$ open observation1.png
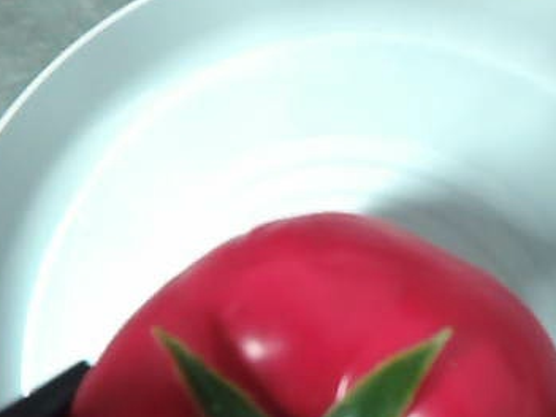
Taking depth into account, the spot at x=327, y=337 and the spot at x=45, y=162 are 10.5 centimeters apart.
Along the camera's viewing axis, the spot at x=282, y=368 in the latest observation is 8.4 centimeters out.
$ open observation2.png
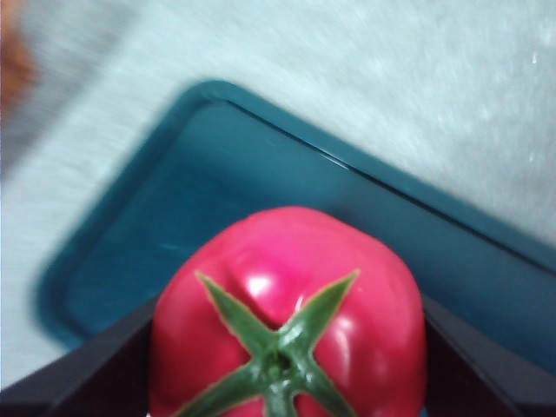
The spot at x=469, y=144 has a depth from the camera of 20.8 centimeters.
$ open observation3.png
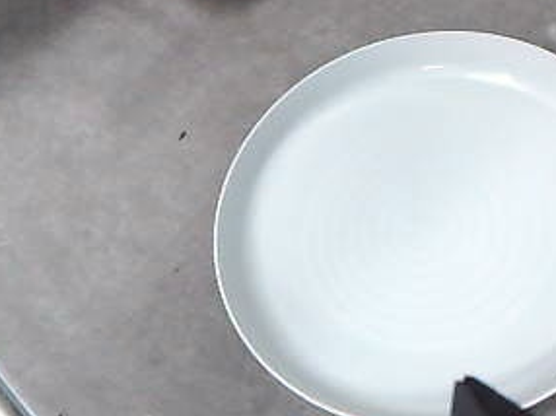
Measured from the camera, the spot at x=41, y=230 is 46.2 centimeters away.
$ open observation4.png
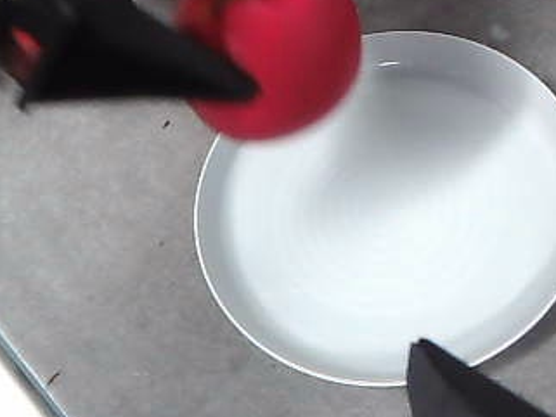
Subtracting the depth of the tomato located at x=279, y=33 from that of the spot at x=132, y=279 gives 14.8 centimeters.
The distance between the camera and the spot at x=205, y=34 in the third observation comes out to 48.5 centimeters.
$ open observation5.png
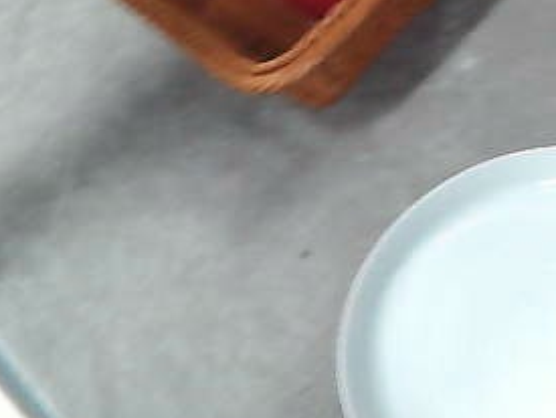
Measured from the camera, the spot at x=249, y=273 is 48.1 centimeters away.
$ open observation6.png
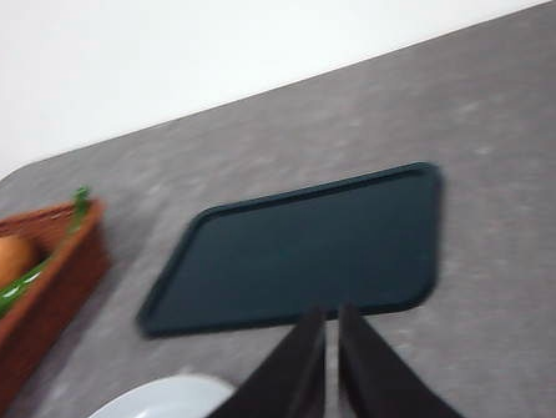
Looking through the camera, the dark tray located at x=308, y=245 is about 47.8 centimeters away.
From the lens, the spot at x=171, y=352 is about 46.1 centimeters away.
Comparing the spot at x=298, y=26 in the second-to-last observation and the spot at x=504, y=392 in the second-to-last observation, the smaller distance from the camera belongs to the spot at x=504, y=392 in the second-to-last observation.
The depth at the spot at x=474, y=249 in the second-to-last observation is 42.3 centimeters.
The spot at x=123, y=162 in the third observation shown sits 46.4 centimeters from the camera.
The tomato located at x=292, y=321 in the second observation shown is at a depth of 7.1 centimeters.
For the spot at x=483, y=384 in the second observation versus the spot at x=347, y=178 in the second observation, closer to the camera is the spot at x=483, y=384 in the second observation.
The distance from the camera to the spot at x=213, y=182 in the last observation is 65.6 centimeters.
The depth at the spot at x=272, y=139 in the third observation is 42.8 centimeters.
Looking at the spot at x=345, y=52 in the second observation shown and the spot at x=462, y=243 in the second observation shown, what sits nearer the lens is the spot at x=462, y=243 in the second observation shown.
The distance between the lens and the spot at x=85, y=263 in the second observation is 20.6 centimeters.
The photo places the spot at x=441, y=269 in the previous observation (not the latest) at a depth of 42.5 centimeters.
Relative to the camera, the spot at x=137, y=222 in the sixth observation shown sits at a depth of 66.4 centimeters.
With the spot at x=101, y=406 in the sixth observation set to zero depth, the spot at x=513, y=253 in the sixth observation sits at -8.0 centimeters.
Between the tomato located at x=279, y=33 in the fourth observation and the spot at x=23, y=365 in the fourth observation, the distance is 25.4 centimeters.
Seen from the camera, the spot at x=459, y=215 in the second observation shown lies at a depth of 19.3 centimeters.
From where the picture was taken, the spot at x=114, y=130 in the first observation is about 16.7 centimeters away.
